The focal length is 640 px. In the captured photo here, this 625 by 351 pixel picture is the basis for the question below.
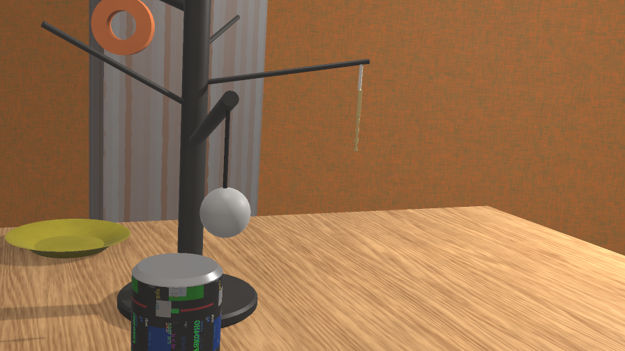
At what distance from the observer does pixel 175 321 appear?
0.449m

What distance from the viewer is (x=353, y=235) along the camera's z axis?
103.8cm

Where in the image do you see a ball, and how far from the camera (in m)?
(224, 212), 0.528 m

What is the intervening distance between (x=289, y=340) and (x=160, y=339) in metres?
0.213

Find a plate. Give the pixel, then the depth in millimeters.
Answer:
[68, 237], 916 millimeters

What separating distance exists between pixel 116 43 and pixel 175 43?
1242 mm

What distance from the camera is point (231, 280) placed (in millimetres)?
758

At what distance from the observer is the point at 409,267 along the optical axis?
35.23 inches

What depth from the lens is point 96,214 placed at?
82.44 inches

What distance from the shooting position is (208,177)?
6.657 feet

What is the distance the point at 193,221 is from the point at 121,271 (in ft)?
0.581

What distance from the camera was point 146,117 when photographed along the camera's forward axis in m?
1.914

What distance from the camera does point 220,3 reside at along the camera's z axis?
1.938 metres

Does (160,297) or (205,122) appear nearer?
(160,297)

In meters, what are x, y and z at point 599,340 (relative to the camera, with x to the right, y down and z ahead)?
(0.307, 0.177, 0.689)

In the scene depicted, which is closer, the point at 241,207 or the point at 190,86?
the point at 241,207

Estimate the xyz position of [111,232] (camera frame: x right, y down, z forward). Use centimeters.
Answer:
(-29.0, 8.2, 92.6)

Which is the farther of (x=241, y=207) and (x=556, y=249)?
(x=556, y=249)

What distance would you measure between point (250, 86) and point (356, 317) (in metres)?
1.409
